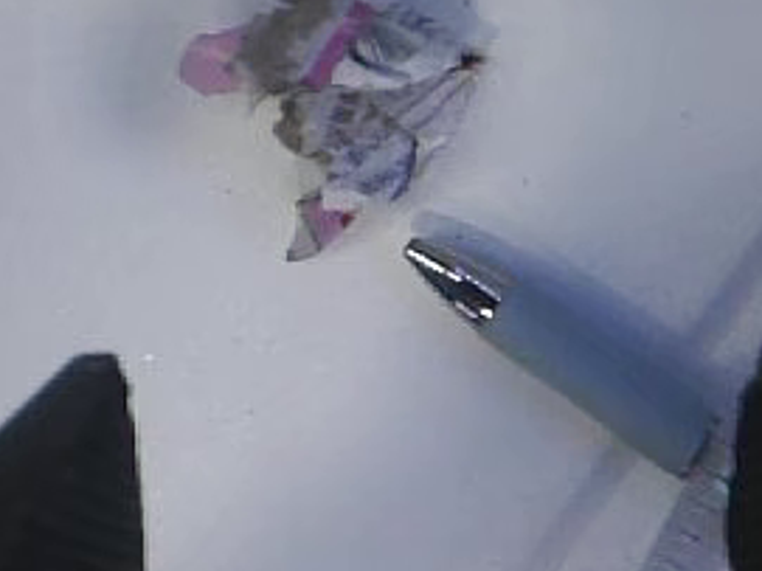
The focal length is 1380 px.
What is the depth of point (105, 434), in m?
0.106
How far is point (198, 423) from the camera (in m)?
0.227
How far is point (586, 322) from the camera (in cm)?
22.0
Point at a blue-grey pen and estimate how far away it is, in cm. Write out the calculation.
Position in the image: (560, 336)
Edge pixels: (421, 239), (705, 442)
Span in the image = sqrt((705 - 421)**2 + (442 - 239)**2) = 349 px
True span ~ 5.4 cm
Depth = focal length * true span / span in the image = 1380 * 5.4 / 349 = 21.4 cm
